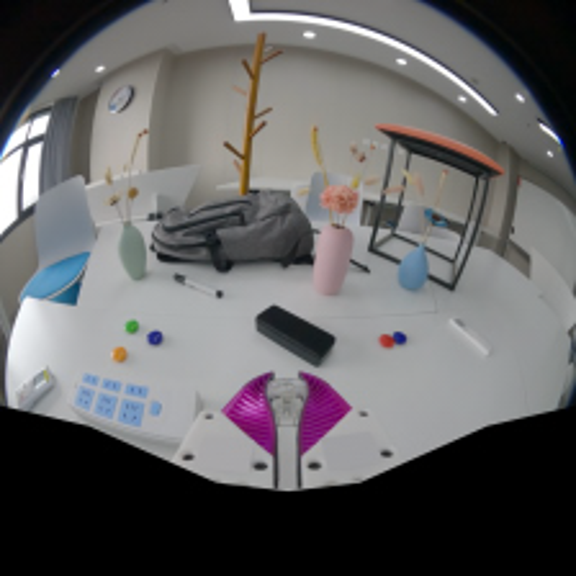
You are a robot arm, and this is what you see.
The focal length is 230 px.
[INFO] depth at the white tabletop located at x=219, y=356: 0.334 m.
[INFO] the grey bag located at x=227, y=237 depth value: 0.522 m.
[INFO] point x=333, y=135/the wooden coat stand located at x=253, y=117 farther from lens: Point x=333, y=135.
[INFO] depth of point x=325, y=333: 0.355 m.
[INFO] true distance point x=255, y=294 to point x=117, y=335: 0.311 m.
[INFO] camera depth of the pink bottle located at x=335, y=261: 0.461 m.
